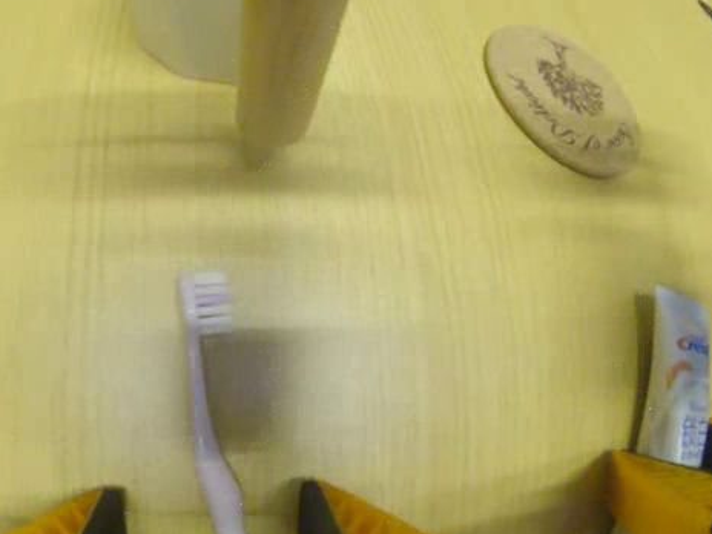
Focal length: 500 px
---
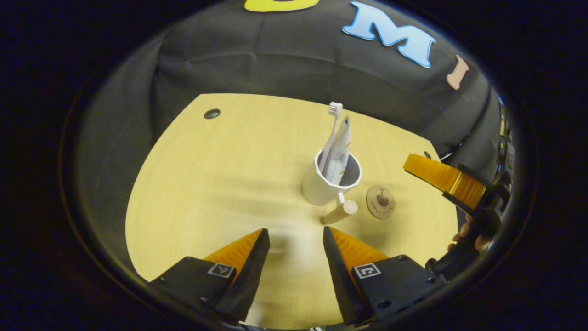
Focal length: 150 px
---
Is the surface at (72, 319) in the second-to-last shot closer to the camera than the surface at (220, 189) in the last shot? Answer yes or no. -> Yes
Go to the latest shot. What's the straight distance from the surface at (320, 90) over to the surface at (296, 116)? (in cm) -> 20.9 centimetres
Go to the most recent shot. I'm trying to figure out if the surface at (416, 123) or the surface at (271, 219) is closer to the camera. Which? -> The surface at (271, 219)
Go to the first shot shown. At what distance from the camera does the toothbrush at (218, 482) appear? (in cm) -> 13.5 centimetres
